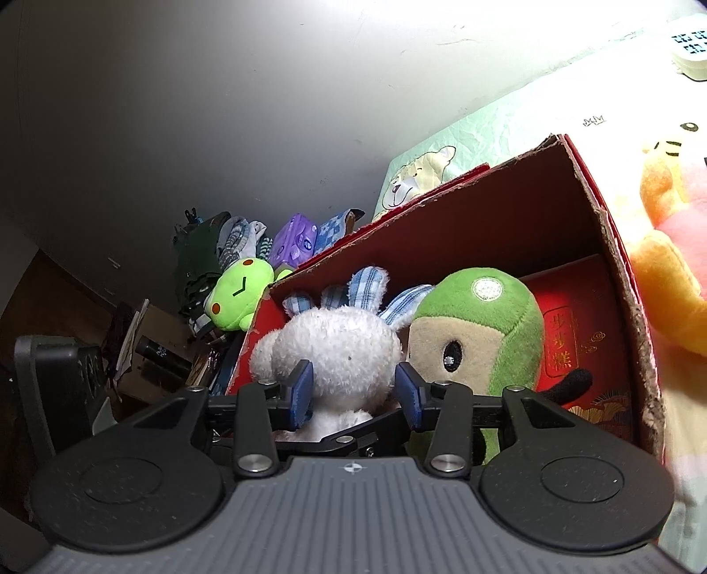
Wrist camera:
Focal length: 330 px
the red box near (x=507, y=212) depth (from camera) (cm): 19
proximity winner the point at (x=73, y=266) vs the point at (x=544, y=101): point at (x=544, y=101)
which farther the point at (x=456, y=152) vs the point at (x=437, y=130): point at (x=437, y=130)
